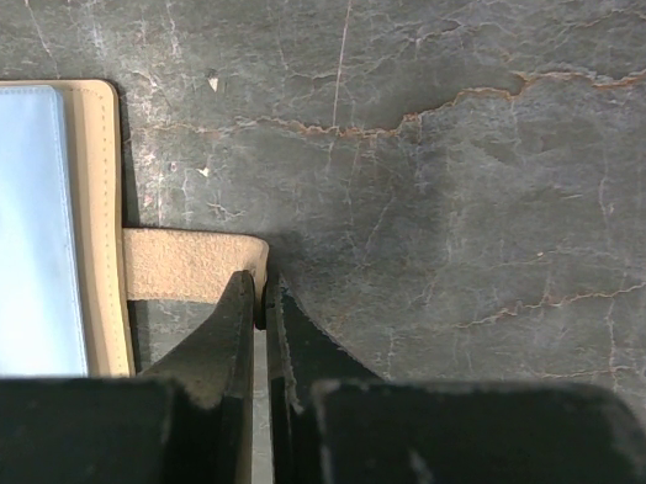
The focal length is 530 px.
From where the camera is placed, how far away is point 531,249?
0.477ft

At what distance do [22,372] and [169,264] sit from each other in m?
0.061

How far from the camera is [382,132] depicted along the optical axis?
138mm

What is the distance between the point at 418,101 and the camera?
0.444 feet

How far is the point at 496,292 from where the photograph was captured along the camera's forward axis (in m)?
0.150

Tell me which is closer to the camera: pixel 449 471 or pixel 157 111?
pixel 449 471

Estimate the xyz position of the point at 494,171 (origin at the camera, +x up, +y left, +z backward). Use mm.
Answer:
(18, -43, -140)

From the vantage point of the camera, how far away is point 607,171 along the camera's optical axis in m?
0.138

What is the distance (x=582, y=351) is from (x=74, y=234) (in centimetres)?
14.4

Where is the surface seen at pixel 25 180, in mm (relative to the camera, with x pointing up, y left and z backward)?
(17, 83, -140)

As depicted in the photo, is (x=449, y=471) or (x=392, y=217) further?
(x=392, y=217)

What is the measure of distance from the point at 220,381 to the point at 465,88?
96 millimetres

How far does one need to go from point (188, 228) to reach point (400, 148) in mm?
63

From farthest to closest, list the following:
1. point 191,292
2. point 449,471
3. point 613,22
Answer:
1. point 191,292
2. point 613,22
3. point 449,471

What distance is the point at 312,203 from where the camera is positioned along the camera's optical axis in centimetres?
14.5

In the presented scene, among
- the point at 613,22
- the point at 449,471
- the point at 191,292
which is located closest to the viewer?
the point at 449,471

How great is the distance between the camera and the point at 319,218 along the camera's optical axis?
146 millimetres

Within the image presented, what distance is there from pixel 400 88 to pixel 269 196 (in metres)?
0.044

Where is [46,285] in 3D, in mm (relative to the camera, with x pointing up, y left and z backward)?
(-13, 81, -149)

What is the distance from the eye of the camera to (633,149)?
13.6cm

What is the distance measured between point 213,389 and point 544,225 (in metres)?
0.104

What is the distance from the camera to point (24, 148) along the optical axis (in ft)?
0.450

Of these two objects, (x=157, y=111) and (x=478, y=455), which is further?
(x=157, y=111)
